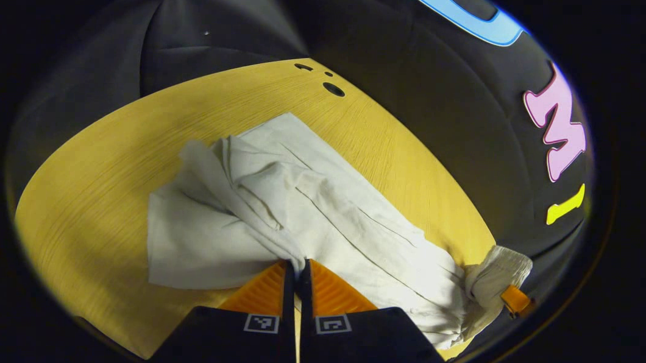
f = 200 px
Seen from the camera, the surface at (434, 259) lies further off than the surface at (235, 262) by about 12.5 centimeters.
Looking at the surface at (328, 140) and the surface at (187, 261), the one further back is the surface at (328, 140).
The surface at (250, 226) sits 13.2 centimeters from the camera.
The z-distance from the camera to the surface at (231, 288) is 10.8 centimeters.
